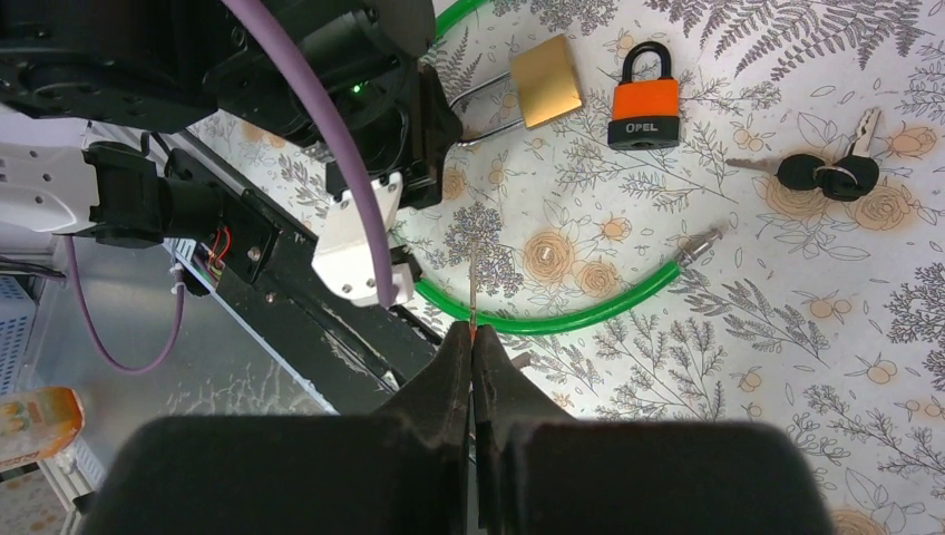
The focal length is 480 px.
Q: If the robot was trying to centre the key at (848, 178), did its aim overshoot to the left?
A: yes
Q: To move the key at (848, 178) farther from the frame's centre, would a right or left pan of the camera help?
A: left
